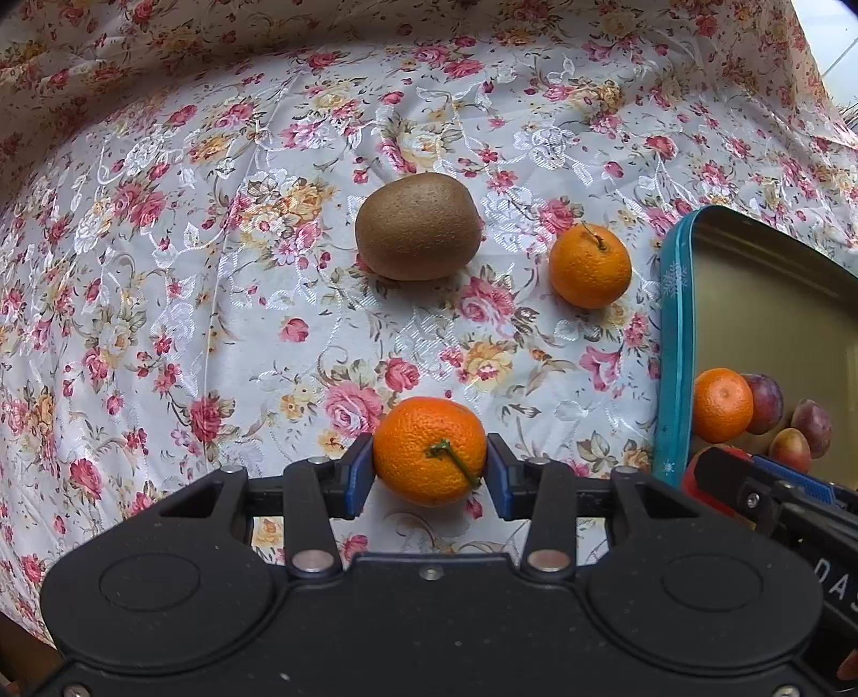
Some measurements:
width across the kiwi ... 6 cm
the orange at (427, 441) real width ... 4 cm
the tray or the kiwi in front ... the kiwi
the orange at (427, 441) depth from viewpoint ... 13 cm
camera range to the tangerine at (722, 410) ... 17 cm
